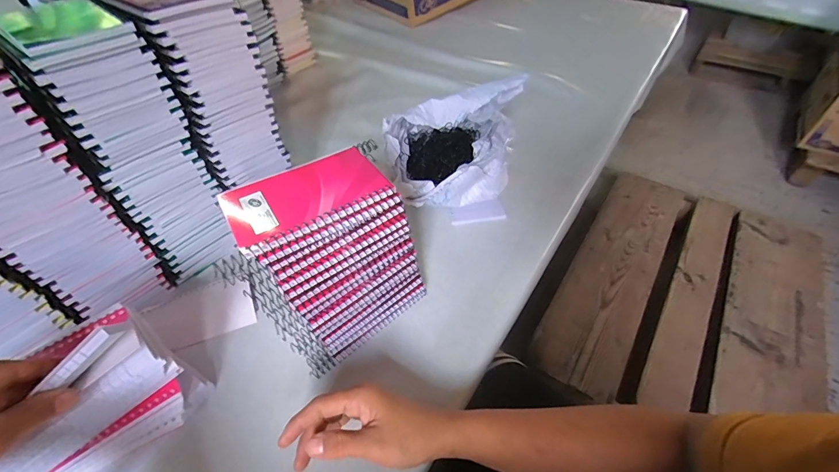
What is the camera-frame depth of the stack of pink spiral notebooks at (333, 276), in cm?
38.4
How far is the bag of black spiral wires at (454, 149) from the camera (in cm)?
55.8
